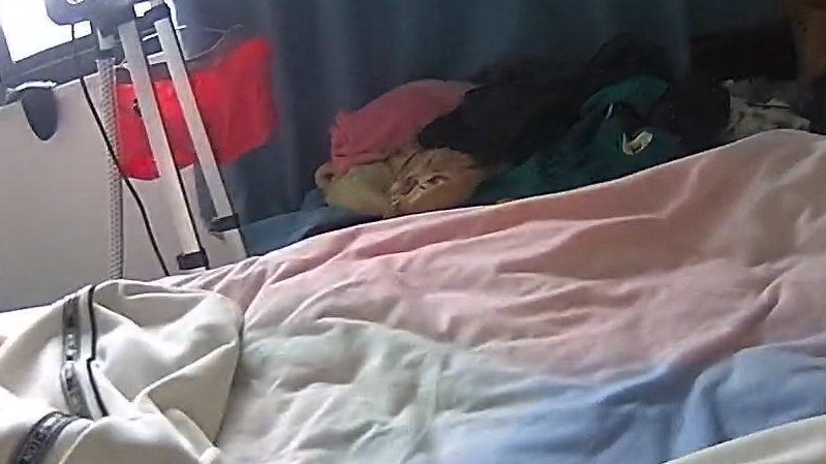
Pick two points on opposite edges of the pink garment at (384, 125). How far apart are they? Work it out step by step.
Actual span ~ 31.5 cm
Edge pixels: (331, 151), (468, 86)
Span in the image = sqrt((468 - 331)**2 + (151 - 86)**2) = 152 px
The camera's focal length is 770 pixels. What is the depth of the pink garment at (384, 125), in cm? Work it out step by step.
Depth = focal length * actual span / span in the image = 770 * 31.5 / 152 = 159.6 cm
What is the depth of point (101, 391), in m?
0.515
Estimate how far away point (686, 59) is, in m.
1.574
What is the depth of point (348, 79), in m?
1.643
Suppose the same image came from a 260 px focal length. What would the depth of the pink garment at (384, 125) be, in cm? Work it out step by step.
Depth = focal length * actual span / span in the image = 260 * 31.5 / 152 = 53.9 cm
